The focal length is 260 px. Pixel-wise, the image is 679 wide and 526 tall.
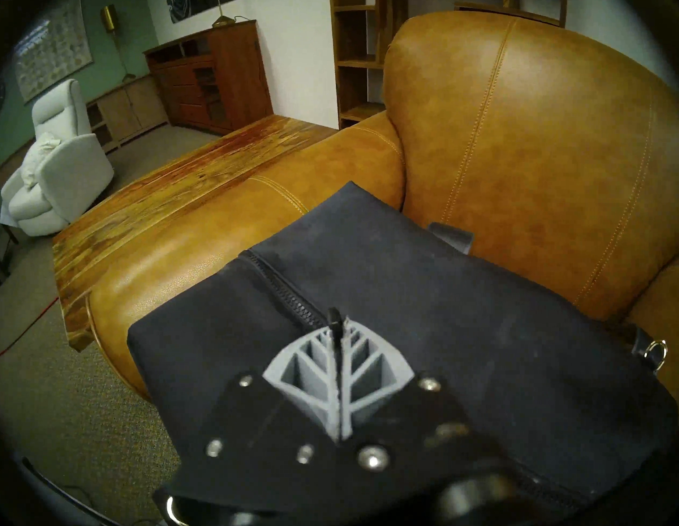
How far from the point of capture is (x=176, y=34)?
7.814 feet

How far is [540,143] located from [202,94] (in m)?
2.68

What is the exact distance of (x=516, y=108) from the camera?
37.7 cm

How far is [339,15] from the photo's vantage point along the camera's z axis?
117.0 cm

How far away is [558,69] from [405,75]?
0.29 metres

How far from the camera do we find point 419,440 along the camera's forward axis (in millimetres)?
54

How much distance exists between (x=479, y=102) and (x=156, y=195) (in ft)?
3.27

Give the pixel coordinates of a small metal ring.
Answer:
(657, 348)

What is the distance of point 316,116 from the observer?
6.781 ft

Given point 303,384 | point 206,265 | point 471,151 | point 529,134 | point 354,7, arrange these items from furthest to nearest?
point 354,7
point 471,151
point 529,134
point 206,265
point 303,384

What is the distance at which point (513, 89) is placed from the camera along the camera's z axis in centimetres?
37.3

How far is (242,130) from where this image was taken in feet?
3.91

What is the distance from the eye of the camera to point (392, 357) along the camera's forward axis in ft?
0.28

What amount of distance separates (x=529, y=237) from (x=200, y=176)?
3.345ft

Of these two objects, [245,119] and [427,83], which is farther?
[245,119]

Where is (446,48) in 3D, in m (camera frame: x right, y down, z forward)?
(0.204, -0.406, 0.428)

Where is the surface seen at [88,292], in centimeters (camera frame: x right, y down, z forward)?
(-65.5, 7.9, 57.3)

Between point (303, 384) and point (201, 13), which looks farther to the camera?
point (201, 13)
